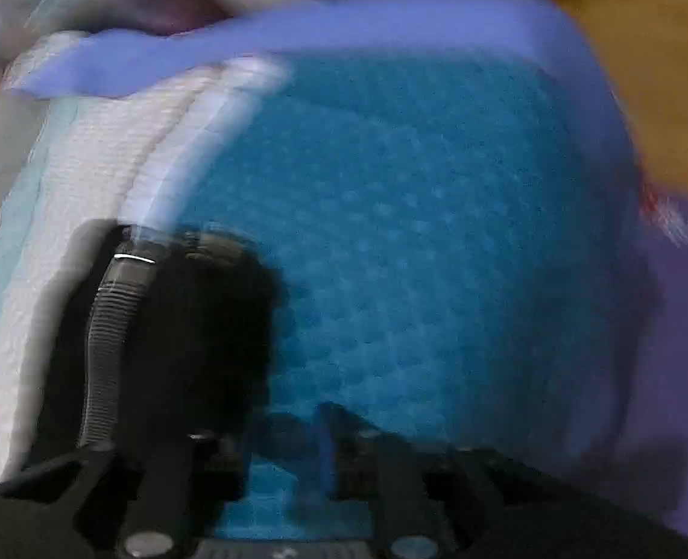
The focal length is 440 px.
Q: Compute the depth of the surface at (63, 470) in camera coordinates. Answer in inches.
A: Measured from the camera, the surface at (63, 470) is 2.7 in away.
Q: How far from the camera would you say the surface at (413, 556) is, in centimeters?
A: In this image, the depth of the surface at (413, 556) is roughly 5.3 cm.
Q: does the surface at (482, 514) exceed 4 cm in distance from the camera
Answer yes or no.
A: Yes.
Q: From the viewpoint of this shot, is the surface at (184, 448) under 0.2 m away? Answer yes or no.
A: Yes.
